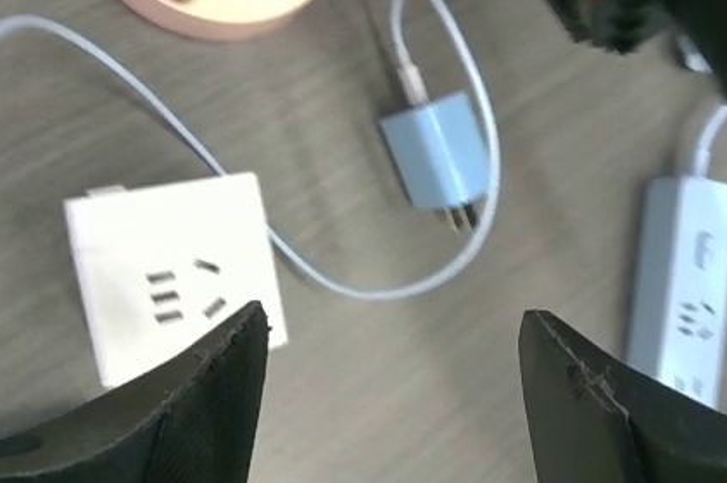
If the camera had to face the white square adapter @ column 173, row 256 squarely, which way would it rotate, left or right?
Left.
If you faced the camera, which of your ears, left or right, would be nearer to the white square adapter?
Right.
